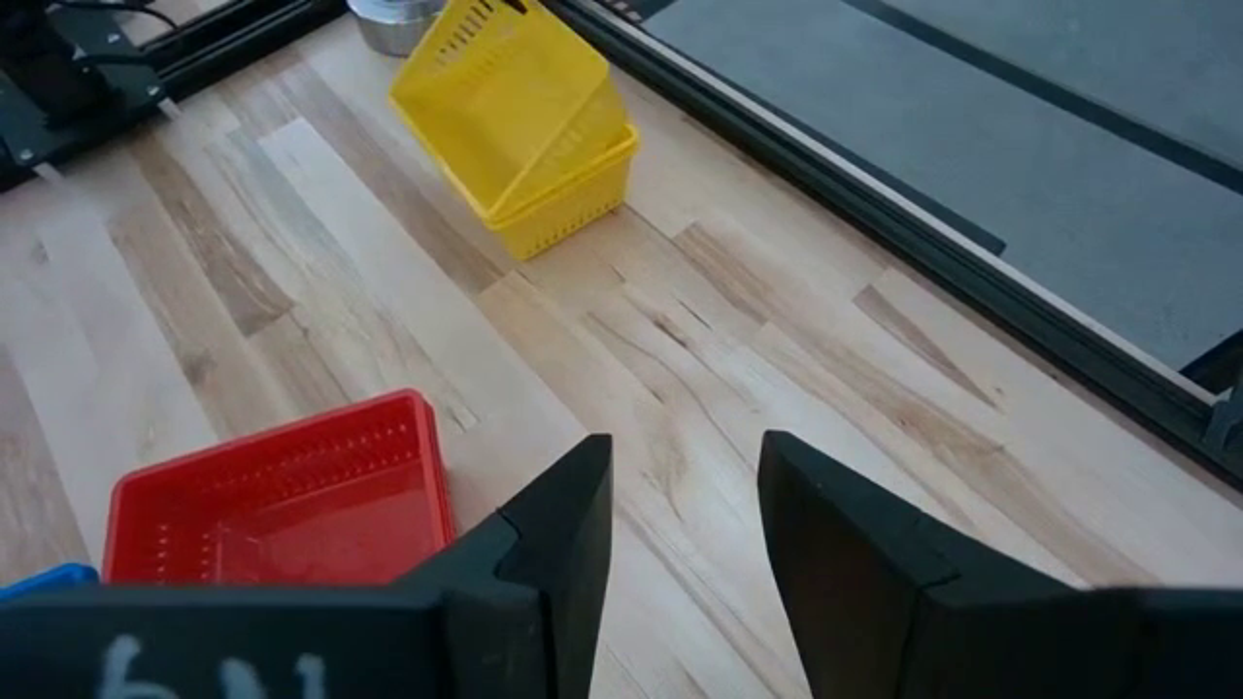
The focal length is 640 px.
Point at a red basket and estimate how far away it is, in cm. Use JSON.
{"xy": [307, 505], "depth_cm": 35.1}
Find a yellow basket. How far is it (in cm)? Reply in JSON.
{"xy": [507, 99], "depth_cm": 47.7}
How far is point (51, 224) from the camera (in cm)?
50.4
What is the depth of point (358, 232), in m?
0.47
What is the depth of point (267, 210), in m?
0.49
